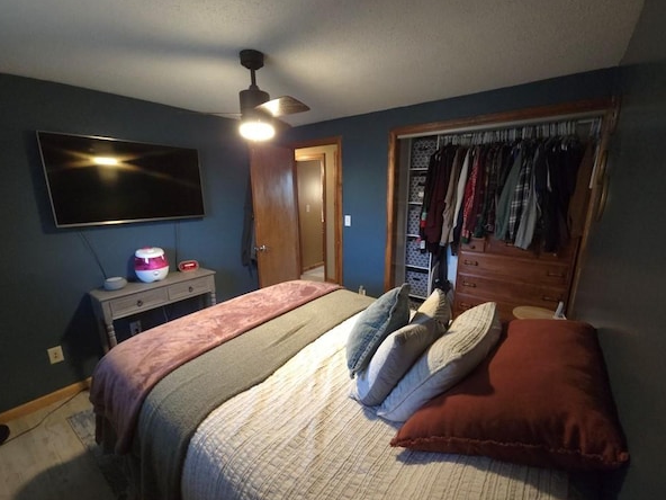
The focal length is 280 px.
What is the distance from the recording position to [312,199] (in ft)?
16.5

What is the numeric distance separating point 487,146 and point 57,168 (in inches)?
126

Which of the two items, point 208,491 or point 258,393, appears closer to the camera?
point 208,491

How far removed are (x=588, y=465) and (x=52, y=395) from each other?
301 cm

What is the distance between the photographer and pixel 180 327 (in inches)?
58.9

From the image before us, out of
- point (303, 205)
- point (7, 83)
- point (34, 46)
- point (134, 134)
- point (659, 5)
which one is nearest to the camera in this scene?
point (659, 5)

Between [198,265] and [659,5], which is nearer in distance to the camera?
[659,5]

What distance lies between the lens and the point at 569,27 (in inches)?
53.1

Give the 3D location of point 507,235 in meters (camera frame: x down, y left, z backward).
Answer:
(-0.11, -1.39, -2.22)

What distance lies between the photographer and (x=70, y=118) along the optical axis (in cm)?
197

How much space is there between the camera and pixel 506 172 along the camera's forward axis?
2.26 m

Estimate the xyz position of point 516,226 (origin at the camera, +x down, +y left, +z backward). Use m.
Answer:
(-0.18, -1.44, -2.19)

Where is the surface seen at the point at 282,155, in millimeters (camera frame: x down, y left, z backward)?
(-1075, 577, -3237)

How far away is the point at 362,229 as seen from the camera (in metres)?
3.03

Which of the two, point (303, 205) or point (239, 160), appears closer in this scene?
point (239, 160)

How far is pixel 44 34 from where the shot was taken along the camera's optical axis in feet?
4.41

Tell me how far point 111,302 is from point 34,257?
56 centimetres

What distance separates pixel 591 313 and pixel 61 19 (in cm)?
274

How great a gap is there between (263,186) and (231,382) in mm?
2287

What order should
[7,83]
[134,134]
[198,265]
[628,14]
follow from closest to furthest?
1. [628,14]
2. [7,83]
3. [134,134]
4. [198,265]

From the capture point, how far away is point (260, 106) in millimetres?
1642

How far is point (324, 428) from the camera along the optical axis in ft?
3.00

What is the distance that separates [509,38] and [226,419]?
6.98 ft
